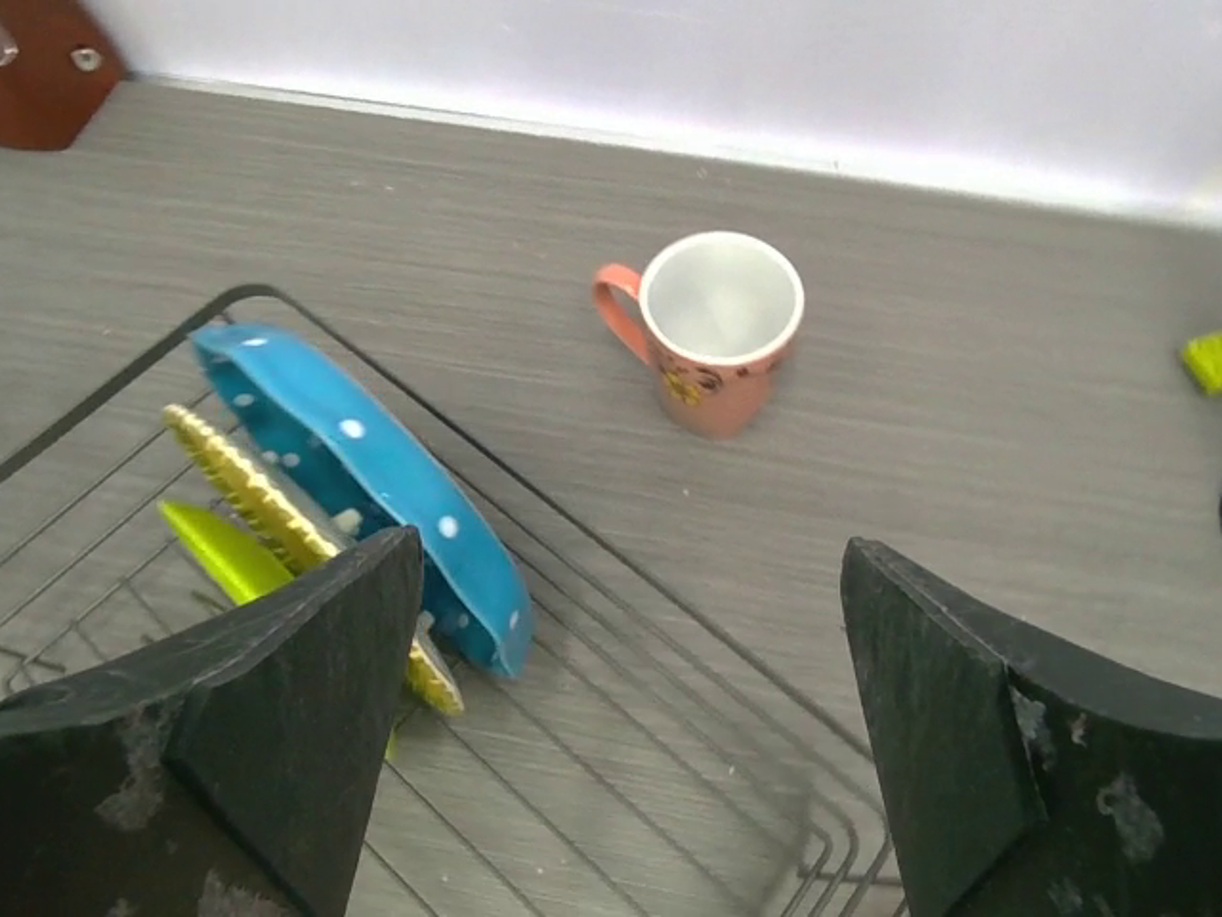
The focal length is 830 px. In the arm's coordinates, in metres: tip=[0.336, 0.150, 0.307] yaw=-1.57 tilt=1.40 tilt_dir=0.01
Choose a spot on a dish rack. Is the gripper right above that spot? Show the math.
Dish rack: at (646, 784)
Going straight down, the gripper lands at: (661, 789)
Offset right in the picture ≈ -0.008 m
Offset up in the picture ≈ 0.003 m
Picture right, in the arm's axes = (cos(yaw), sin(yaw)) = (cos(-1.57), sin(-1.57)) = (0.001, -1.000)
Picture up, in the arm's axes = (-sin(yaw), cos(yaw)) = (1.000, 0.001)
Move = offset right × picture right + offset up × picture up = -0.008 × (0.001, -1.000) + 0.003 × (1.000, 0.001) = (0.003, 0.008) m
New position = tip + move = (0.336, 0.150) + (0.003, 0.008) = (0.339, 0.158) m
Length of the move = √(0.003² + 0.008²) = 0.009 m
Lined up (within 0.02 m)? 0.009 < 0.02, so yes
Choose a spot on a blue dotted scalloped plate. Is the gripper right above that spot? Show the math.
Blue dotted scalloped plate: at (325, 430)
Going straight down, the gripper lands at: (661, 789)
Offset right in the picture ≈ -0.107 m
Offset up in the picture ≈ 0.085 m
Picture right, in the arm's axes = (cos(yaw), sin(yaw)) = (cos(-1.57), sin(-1.57)) = (0.001, -1.000)
Picture up, in the arm's axes = (-sin(yaw), cos(yaw)) = (1.000, 0.001)
Move = offset right × picture right + offset up × picture up = -0.107 × (0.001, -1.000) + 0.085 × (1.000, 0.001) = (0.085, 0.107) m
New position = tip + move = (0.336, 0.150) + (0.085, 0.107) = (0.421, 0.257) m
Length of the move = √(0.085² + 0.107²) = 0.137 m
Lined up (within 0.02 m)? 0.137 ≥ 0.02, so no
